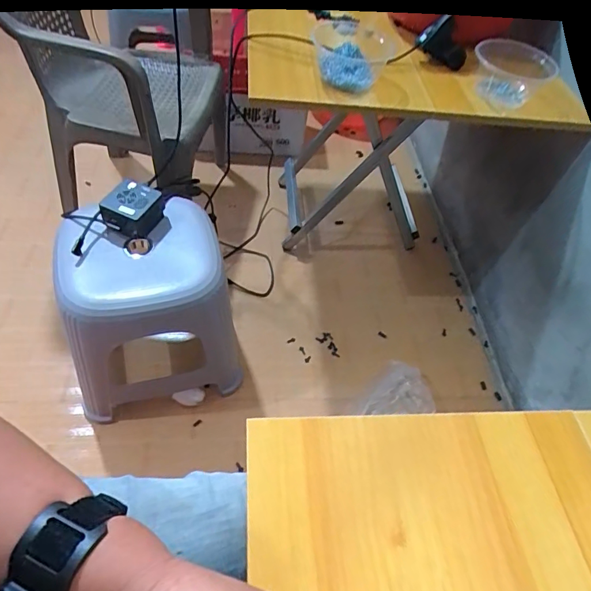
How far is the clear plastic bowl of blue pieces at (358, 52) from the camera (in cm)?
72.8
